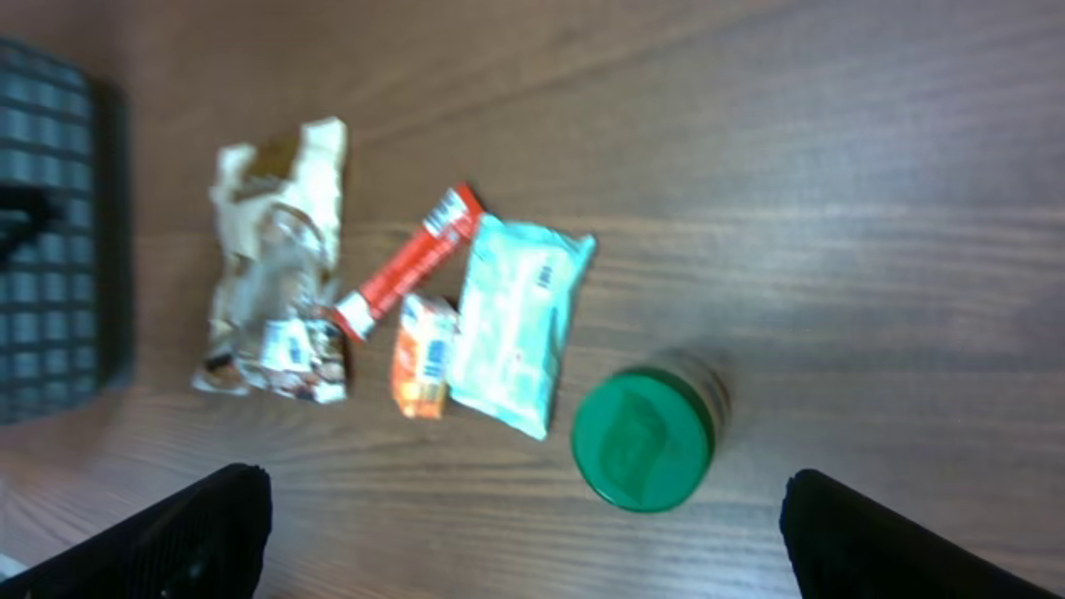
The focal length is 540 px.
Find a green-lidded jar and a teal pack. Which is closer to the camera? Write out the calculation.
Green-lidded jar: at (653, 415), depth ≈ 24.7 cm
Teal pack: at (526, 260), depth ≈ 34.6 cm
Compare the depths: 24.7 < 34.6
Closer: green-lidded jar
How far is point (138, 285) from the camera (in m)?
0.574
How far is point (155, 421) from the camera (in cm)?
56.7
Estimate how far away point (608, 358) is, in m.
0.343
